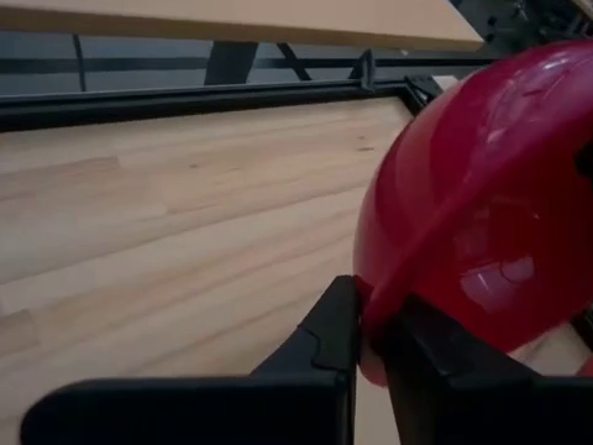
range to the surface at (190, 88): 44.0 cm
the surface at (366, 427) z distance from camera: 32.2 cm
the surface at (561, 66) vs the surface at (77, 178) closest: the surface at (561, 66)
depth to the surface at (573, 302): 14.6 cm
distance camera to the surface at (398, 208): 8.7 cm
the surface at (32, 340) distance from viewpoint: 27.9 cm
